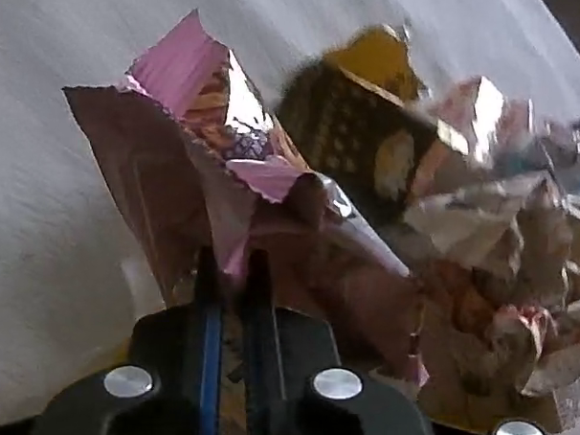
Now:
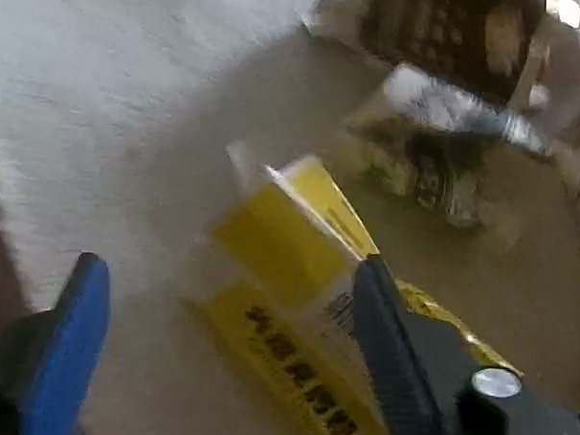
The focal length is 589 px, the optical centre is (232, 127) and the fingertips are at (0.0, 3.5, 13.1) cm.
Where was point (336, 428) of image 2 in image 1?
out of view
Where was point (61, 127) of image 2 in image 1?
out of view
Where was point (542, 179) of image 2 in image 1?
[414, 313]
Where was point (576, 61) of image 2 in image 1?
[461, 181]
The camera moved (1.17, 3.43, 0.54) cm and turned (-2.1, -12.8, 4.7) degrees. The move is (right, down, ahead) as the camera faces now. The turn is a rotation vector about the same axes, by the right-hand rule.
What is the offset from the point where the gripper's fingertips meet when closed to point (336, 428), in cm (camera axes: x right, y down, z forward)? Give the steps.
Match in image 1: out of view, so can't triangulate
Estimated depth ~ 16.4 cm
Right of the camera ~ 3.2 cm
Down from the camera ~ 9.4 cm
Offset = (right, down, depth) - fingertips = (3.2, 9.4, 16.4) - (0.0, 3.5, 13.1) = (3.2, 5.9, 3.3) cm
Between the fingers? no
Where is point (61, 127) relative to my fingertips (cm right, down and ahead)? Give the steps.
Match in image 1: out of view, so can't triangulate
Estimated depth ~ 21.3 cm
Right of the camera ~ -6.4 cm
Down from the camera ~ 0.0 cm
Offset = (right, down, depth) - fingertips = (-6.4, 0.0, 21.3) - (0.0, 3.5, 13.1) = (-6.4, -3.5, 8.2) cm
Between the fingers? no
